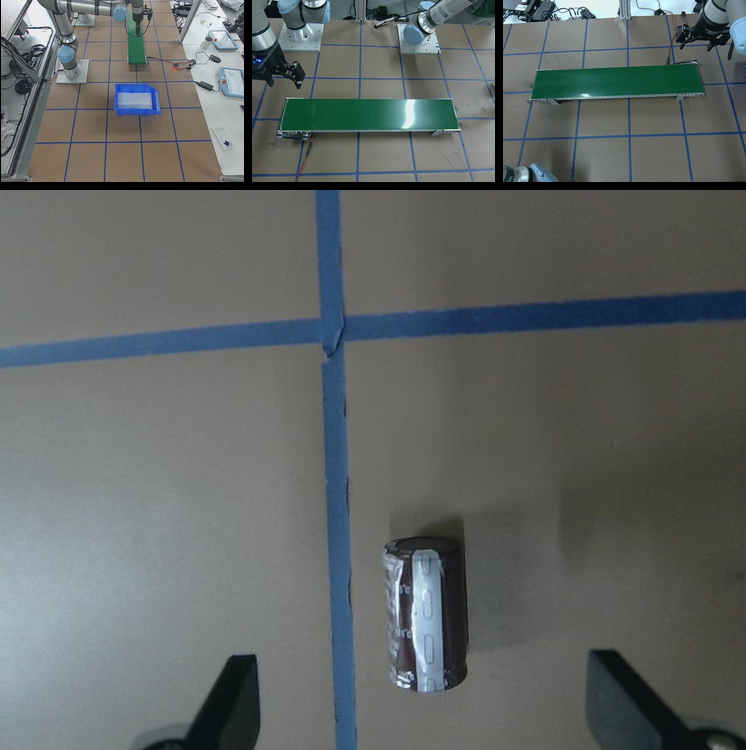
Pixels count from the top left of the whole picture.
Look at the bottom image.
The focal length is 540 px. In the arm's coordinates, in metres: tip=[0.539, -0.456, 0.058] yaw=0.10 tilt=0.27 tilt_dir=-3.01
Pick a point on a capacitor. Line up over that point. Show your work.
Capacitor: at (428, 616)
Where the gripper would land: (436, 624)
Gap right in the picture ≈ -0.003 m
Gap up in the picture ≈ 0.002 m
Picture right, in the arm's axes = (cos(yaw), sin(yaw)) = (cos(0.10), sin(0.10)) = (0.995, 0.100)
Picture up, in the arm's axes = (-sin(yaw), cos(yaw)) = (-0.100, 0.995)
Move = gap right × picture right + gap up × picture up = -0.003 × (0.995, 0.100) + 0.002 × (-0.100, 0.995) = (-0.003, 0.002) m
Target = tip + move = (0.539, -0.456) + (-0.003, 0.002) = (0.536, -0.454) m
Length of the move = √((-0.003)² + 0.002²) = 0.004 m
Lined up to begin with (within 0.02 m)? 0.004 < 0.02, so yes
